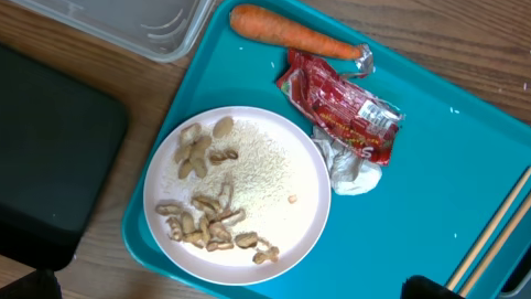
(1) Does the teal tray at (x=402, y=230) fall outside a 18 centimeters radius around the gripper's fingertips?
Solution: Yes.
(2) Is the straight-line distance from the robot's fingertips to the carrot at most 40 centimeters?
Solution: Yes.
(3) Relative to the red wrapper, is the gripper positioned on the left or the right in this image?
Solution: left
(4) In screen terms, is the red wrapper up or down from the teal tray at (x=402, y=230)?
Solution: up
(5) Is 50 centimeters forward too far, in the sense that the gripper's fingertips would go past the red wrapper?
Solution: Yes.
